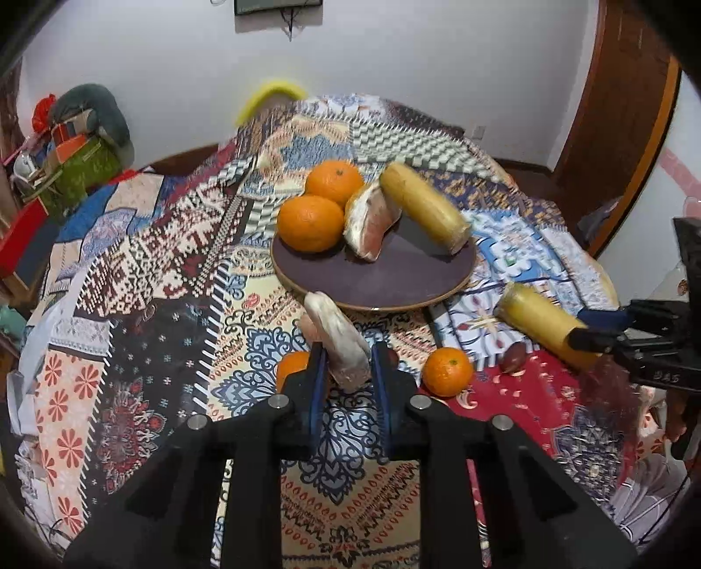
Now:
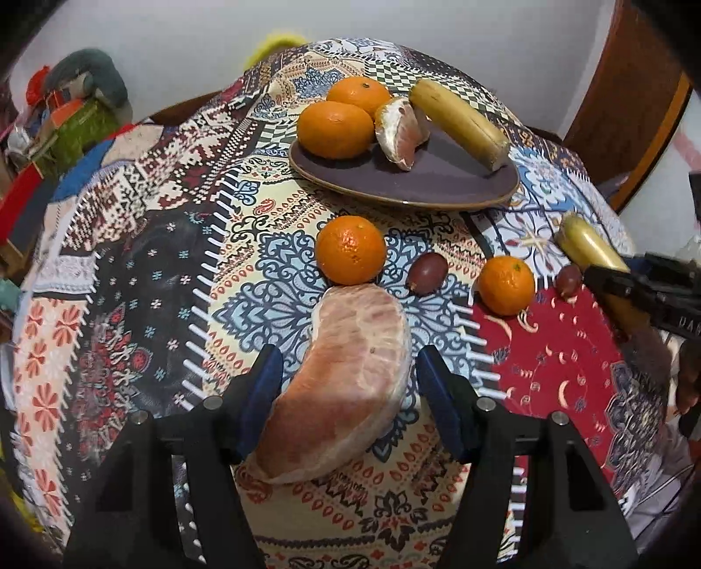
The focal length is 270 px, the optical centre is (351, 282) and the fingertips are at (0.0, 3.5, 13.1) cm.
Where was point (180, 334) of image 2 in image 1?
[187, 406]
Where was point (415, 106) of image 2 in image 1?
[384, 191]
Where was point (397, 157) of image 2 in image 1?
[363, 252]
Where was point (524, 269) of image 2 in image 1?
[461, 361]
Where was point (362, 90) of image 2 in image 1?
[336, 178]
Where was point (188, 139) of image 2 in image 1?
[184, 222]
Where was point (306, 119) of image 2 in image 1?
[283, 216]
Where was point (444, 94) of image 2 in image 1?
[410, 179]
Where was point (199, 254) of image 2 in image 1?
[200, 343]
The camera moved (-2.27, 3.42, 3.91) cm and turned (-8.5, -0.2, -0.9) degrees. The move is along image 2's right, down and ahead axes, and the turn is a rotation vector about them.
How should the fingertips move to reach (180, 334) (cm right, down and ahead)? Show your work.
Same point in image 1: (187, 406)
Lens distortion: too large to triangulate
Depth by eye ≈ 11.1 cm
Right of the camera ≈ -8.4 cm
Down from the camera ≈ 2.5 cm
Offset = (right, down, depth) − fingertips = (-8.4, 2.5, 11.1) − (0.0, 3.5, 13.1) = (-8.4, -1.0, -2.0) cm
If I closed now, would that point be between the fingertips? no
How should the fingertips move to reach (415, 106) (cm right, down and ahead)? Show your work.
Same point in image 1: (384, 191)
Lens distortion: too large to triangulate
Depth by eye ≈ 20.2 cm
Right of the camera ≈ 5.8 cm
Down from the camera ≈ -16.0 cm
Offset = (right, down, depth) − fingertips = (5.8, -16.0, 20.2) − (0.0, 3.5, 13.1) = (5.8, -19.5, 7.1) cm
If I closed now, would that point be between the fingertips? no
